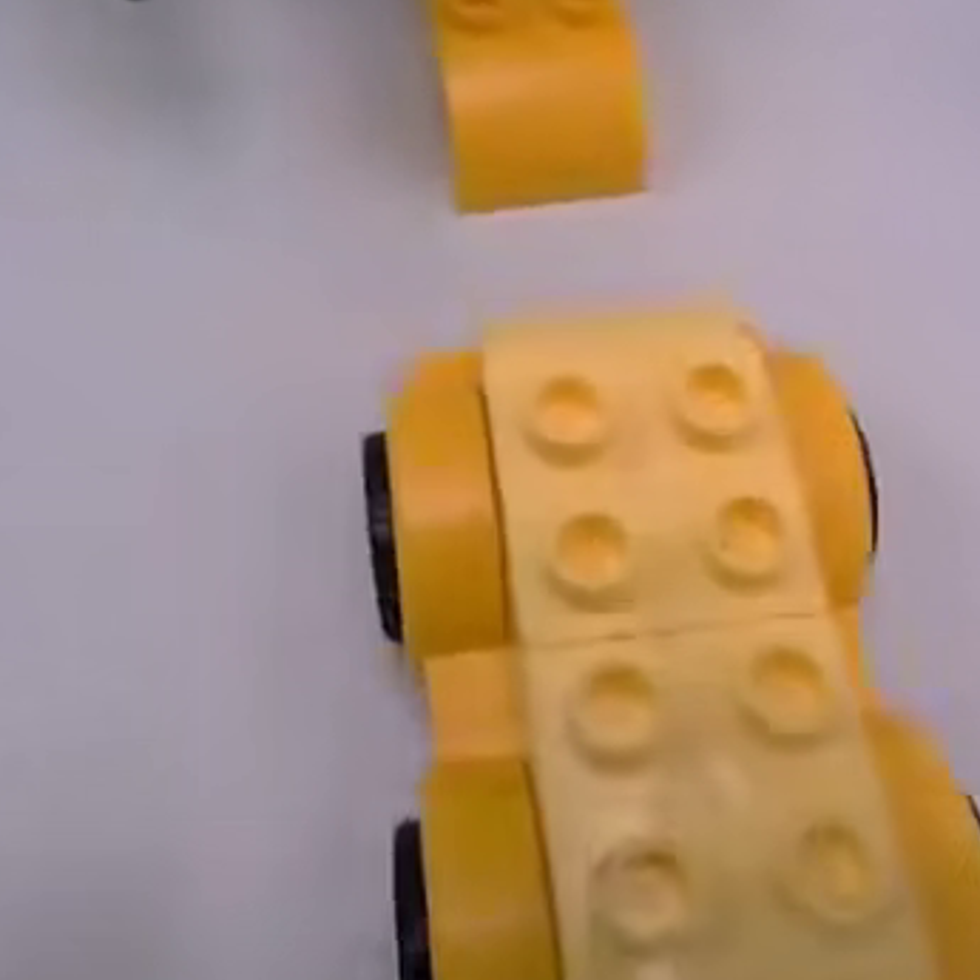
For the jaws to reach the car at (680,674), they need to travel 0.017 m right, 0.002 m up and 0.015 m forward.
Distance from the fingertips to the block at (538,58): 0.120 m.
